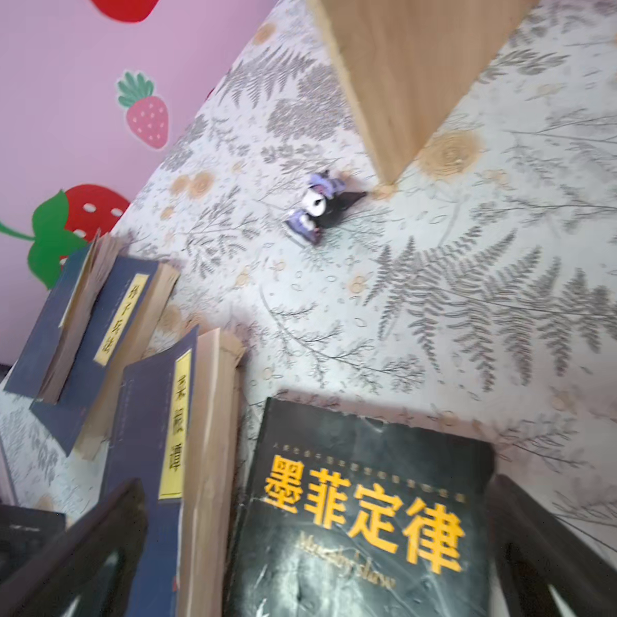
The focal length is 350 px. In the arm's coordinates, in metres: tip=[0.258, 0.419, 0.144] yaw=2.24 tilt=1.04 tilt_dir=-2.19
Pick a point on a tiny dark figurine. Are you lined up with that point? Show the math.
Tiny dark figurine: pixel (320, 206)
Going straight down, the gripper lands at: (405, 502)
Gap right in the image ≈ -0.036 m
Gap up in the image ≈ 0.190 m
Image right, in the arm's axes = (cos(yaw), sin(yaw)) = (cos(2.24), sin(2.24)) = (-0.620, 0.784)
Image up, in the arm's axes = (-sin(yaw), cos(yaw)) = (-0.784, -0.620)
Move = gap right × image right + gap up × image up = -0.036 × (-0.620, 0.784) + 0.190 × (-0.784, -0.620) = (-0.127, -0.146) m
Target = tip + move = (0.258, 0.419) + (-0.127, -0.146) = (0.131, 0.273) m
Length of the move = √((-0.127)² + (-0.146)²) = 0.194 m
Lined up (within 0.02 m)? 0.194 ≥ 0.02, so no
